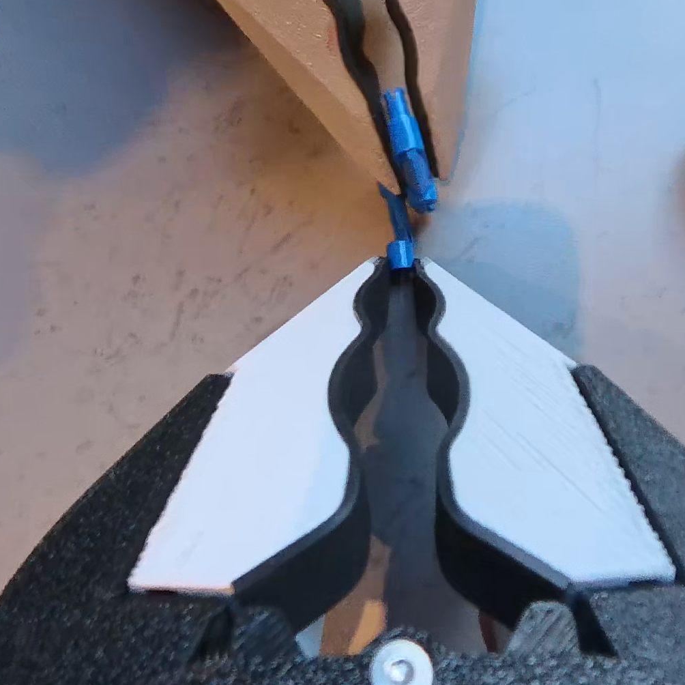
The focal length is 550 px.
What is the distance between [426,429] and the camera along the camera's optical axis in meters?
0.145

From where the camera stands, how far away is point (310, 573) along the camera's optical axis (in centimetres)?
7.0

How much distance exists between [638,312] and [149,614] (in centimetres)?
12.6

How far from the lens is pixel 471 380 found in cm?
9.3

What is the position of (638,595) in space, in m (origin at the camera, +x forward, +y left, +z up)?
(0.060, -0.034, -0.029)

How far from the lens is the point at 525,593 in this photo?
0.217 ft

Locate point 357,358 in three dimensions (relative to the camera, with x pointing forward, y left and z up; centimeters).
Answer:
(10.2, -0.4, -0.3)

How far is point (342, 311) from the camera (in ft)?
0.370

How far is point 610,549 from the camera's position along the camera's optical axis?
65 millimetres

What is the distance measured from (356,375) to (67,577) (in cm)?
5.2

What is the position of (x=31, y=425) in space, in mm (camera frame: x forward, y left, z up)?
(175, 90, -24)

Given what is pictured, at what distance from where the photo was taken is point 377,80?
166mm

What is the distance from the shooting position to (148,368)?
0.555 feet

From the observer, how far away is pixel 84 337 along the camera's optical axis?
0.176 m
